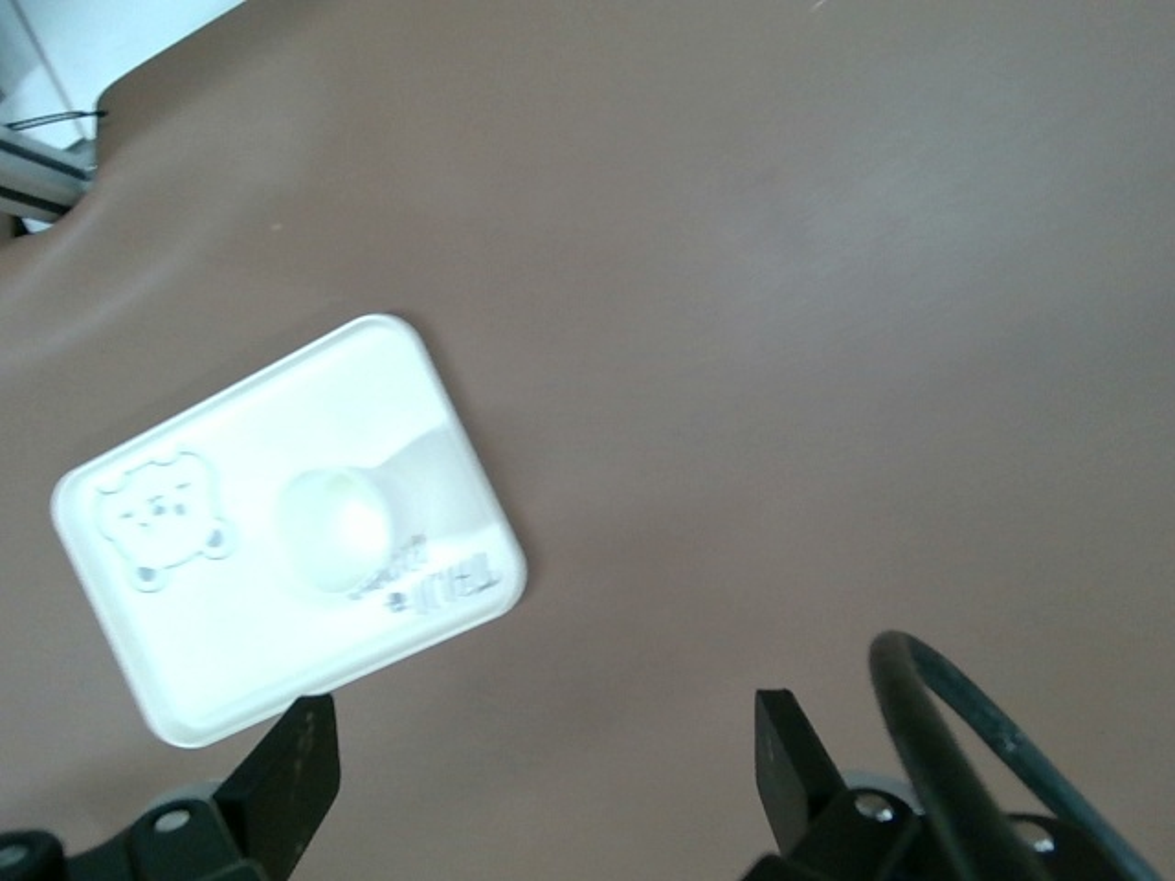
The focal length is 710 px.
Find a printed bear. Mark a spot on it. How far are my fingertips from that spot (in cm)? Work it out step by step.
Where the fingertips would meet: pixel (545, 702), depth ≈ 16.4 cm
Printed bear: pixel (160, 518), depth ≈ 51.4 cm
Forward = object depth − fingertip depth = 51.4 − 16.4 = 35.0 cm
Right of the fingertips ≈ -30.4 cm
Down from the fingertips ≈ -0.5 cm
Total distance = √(forward² + right² + down²) = √(35.0² + (-30.4)² + (-0.5)²) = 46.4 cm
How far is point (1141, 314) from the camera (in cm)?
41.7
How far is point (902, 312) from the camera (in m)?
0.436
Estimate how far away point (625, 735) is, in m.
0.479
